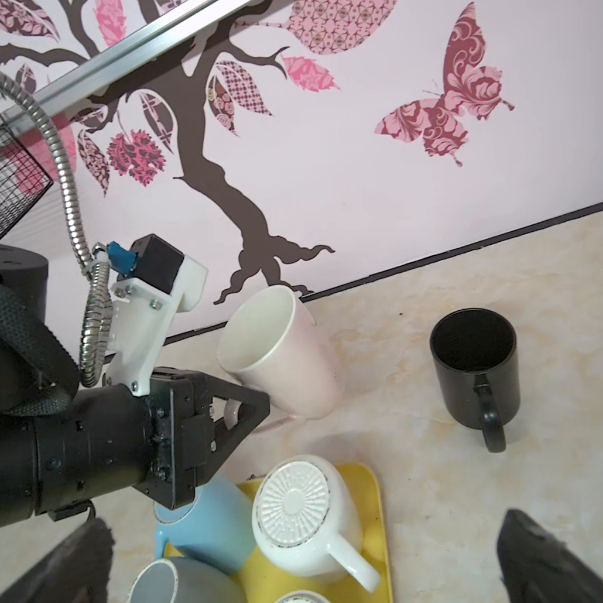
Relative to my fingers, the yellow tray at pixel (x=266, y=582) is on my left.
From the hand camera's perspective, the yellow tray at pixel (x=266, y=582) is offset from the gripper centerline by 0.331 m down.
The separation between the fingertips and the plain white mug at pixel (x=305, y=514) measures 0.279 m.
The off-center distance of the blue mug at pixel (x=208, y=528) from the gripper centerline is 0.090 m left.
